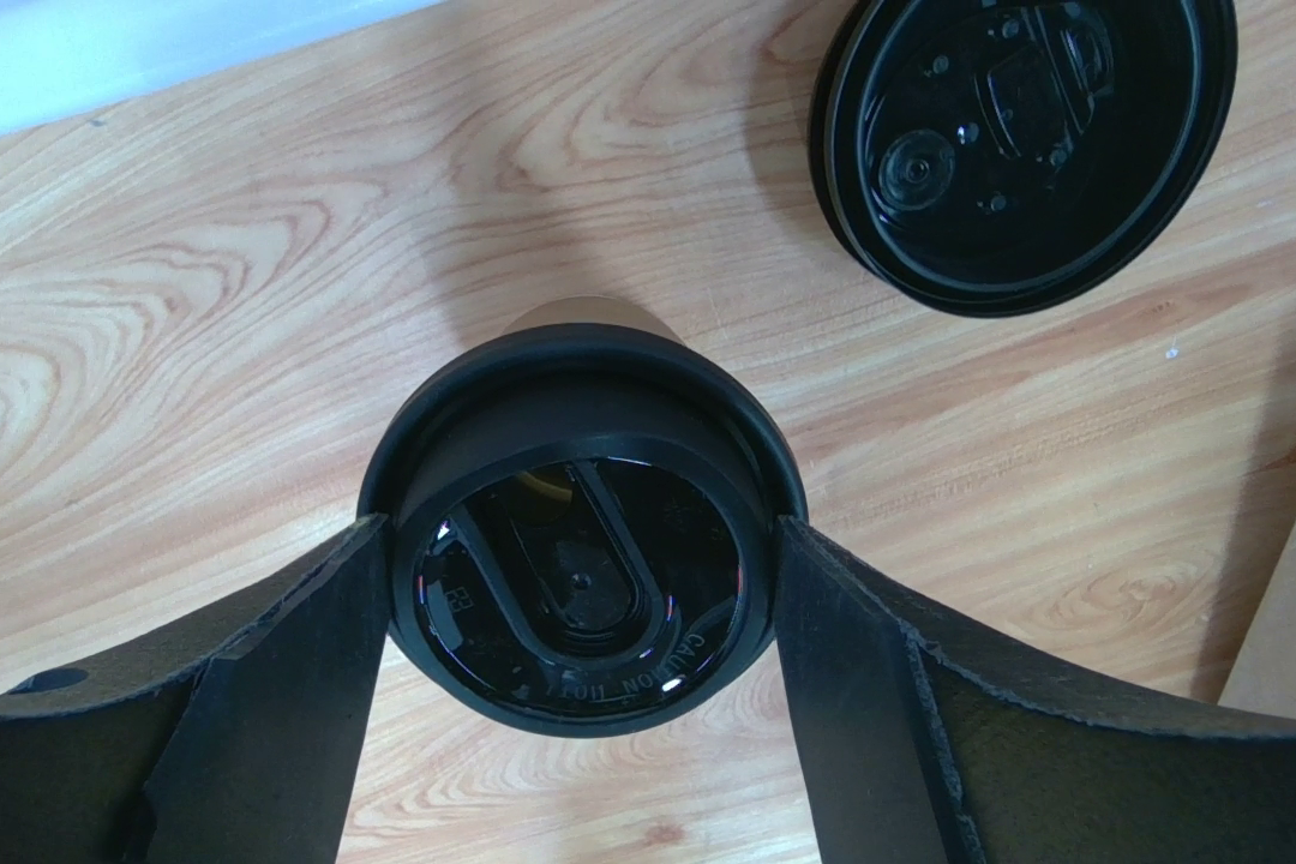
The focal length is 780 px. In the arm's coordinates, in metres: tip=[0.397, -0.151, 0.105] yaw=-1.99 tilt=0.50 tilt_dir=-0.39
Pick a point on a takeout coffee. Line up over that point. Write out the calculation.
Takeout coffee: pixel (582, 604)
Going straight down, the gripper lands at: (581, 538)
Gap right in the picture ≈ 0.001 m
Gap up in the picture ≈ -0.009 m
Picture right, in the arm's axes = (cos(yaw), sin(yaw)) = (cos(-1.99), sin(-1.99)) = (-0.407, -0.913)
Picture up, in the arm's axes = (-sin(yaw), cos(yaw)) = (0.913, -0.407)
Move = gap right × picture right + gap up × picture up = 0.001 × (-0.407, -0.913) + (-0.009) × (0.913, -0.407) = (-0.009, 0.003) m
Target = tip + move = (0.397, -0.151) + (-0.009, 0.003) = (0.388, -0.148) m
Length of the move = √((-0.009)² + 0.003²) = 0.009 m
Lined up already (within 0.02 m)? 0.009 < 0.02, so yes
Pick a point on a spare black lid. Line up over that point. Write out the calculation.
Spare black lid: pixel (1024, 144)
Going straight down, the gripper lands at: (581, 538)
Gap right in the picture ≈ 0.106 m
Gap up in the picture ≈ 0.071 m
Picture right, in the arm's axes = (cos(yaw), sin(yaw)) = (cos(-1.99), sin(-1.99)) = (-0.407, -0.913)
Picture up, in the arm's axes = (-sin(yaw), cos(yaw)) = (0.913, -0.407)
Move = gap right × picture right + gap up × picture up = 0.106 × (-0.407, -0.913) + 0.071 × (0.913, -0.407) = (0.022, -0.126) m
Target = tip + move = (0.397, -0.151) + (0.022, -0.126) = (0.419, -0.277) m
Length of the move = √(0.022² + (-0.126)²) = 0.128 m
Lined up already (within 0.02 m)? 0.128 ≥ 0.02, so no
